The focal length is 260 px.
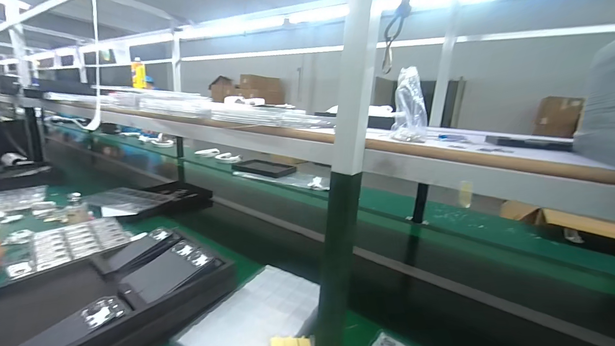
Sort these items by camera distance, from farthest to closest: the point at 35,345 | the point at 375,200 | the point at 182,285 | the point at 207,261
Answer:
the point at 375,200 > the point at 207,261 > the point at 182,285 > the point at 35,345

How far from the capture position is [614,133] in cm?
36.0

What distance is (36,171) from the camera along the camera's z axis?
1439mm

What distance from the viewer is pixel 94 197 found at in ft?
3.918

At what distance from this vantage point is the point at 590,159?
1.353ft

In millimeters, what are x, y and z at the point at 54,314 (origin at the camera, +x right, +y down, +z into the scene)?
(-471, 264, 489)

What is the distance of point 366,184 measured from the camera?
149.1 centimetres

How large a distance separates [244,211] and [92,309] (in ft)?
2.932

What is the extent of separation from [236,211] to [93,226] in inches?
24.43

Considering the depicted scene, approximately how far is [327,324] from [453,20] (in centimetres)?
120.2

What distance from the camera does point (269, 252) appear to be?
1407 millimetres

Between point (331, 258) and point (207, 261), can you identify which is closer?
point (331, 258)

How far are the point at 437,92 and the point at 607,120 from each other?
0.824 m

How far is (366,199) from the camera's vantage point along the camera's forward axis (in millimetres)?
1502

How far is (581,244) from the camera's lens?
1.165 meters

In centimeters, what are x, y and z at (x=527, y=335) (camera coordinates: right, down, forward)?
(81.9, 60.2, 97.3)

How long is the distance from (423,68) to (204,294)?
4.012ft

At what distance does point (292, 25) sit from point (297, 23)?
6.1 cm

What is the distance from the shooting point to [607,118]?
1.273ft

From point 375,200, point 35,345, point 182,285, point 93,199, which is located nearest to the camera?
point 35,345

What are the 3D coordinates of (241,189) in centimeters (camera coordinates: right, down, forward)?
(-47.6, 11.8, 190.2)

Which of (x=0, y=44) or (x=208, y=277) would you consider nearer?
(x=208, y=277)
